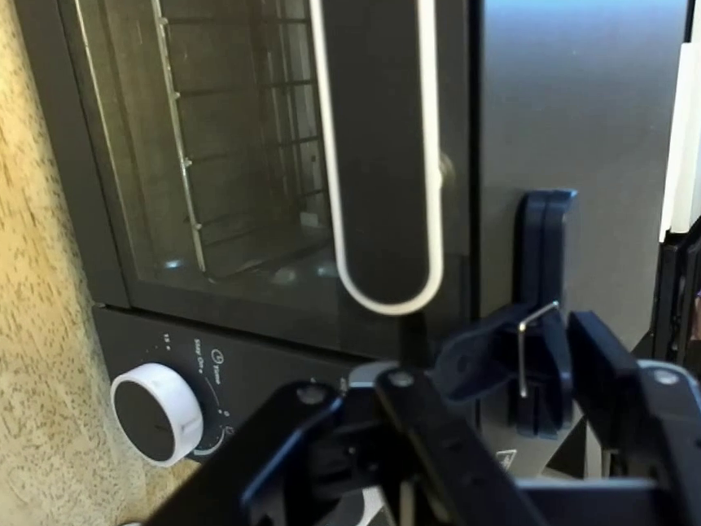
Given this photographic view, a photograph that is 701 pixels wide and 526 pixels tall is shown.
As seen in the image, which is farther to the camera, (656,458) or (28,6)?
(28,6)

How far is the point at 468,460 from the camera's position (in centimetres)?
9.0

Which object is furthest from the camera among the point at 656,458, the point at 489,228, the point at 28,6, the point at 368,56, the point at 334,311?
the point at 28,6

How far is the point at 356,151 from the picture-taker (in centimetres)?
12.4

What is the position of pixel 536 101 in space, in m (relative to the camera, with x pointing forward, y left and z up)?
(0.169, -0.053, 0.046)

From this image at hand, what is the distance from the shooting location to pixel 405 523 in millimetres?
106

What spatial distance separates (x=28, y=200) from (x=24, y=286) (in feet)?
0.123

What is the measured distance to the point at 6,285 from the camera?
0.872 feet

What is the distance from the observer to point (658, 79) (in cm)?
26.4

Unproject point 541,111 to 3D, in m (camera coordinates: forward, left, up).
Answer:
(0.173, -0.056, 0.045)

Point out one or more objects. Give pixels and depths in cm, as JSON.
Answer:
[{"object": "pale-rimmed handle", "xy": [428, 247], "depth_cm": 12.7}, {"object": "black clip", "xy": [543, 303], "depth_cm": 17.5}]

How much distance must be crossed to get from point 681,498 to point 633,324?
248mm

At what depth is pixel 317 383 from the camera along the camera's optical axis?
120 mm

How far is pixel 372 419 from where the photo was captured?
0.118m

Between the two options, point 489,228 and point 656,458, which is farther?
point 489,228

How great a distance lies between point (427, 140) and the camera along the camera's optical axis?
0.119 metres

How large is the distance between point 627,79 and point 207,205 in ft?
0.556

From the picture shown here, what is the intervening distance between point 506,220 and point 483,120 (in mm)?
32
